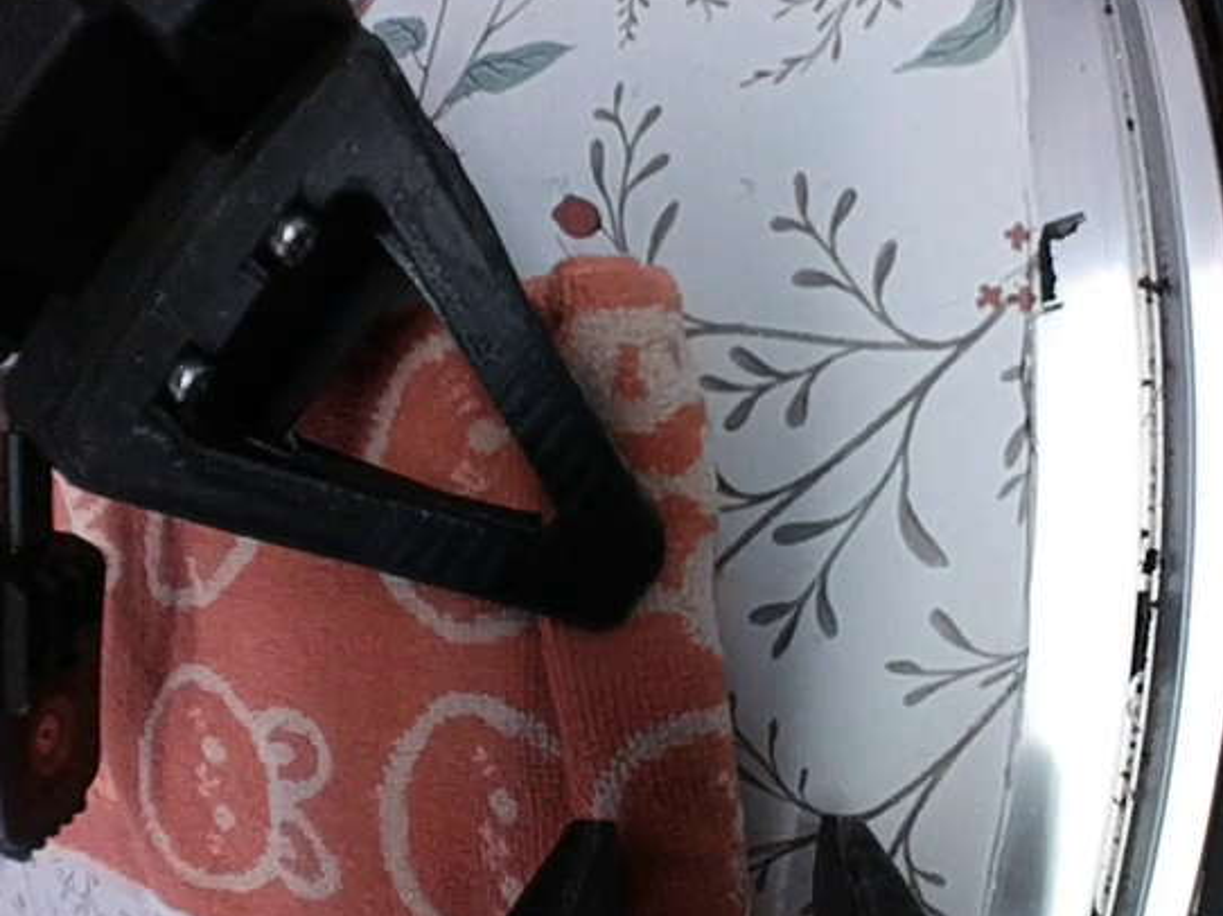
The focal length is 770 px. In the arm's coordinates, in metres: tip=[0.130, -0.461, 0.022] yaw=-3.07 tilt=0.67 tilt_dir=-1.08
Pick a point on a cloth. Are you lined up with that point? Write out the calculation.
Cloth: pixel (353, 754)
Spot straight below the gripper: (723, 846)
Error right in the picture ~ -0.068 m
Error up in the picture ~ 0.005 m
Picture right, in the arm's axes = (cos(yaw), sin(yaw)) = (cos(-3.07), sin(-3.07)) = (-0.997, -0.072)
Picture up, in the arm's axes = (-sin(yaw), cos(yaw)) = (0.072, -0.997)
Move = error right * picture right + error up * picture up = -0.068 * (-0.997, -0.072) + 0.005 * (0.072, -0.997) = (0.068, 0.000) m
Target = tip + move = (0.130, -0.461) + (0.068, 0.000) = (0.198, -0.461) m
Distance to move = sqrt(0.068**2 + 0.000**2) = 0.068 m
Lined up (within 0.02 m)? 0.068 >= 0.02, so no
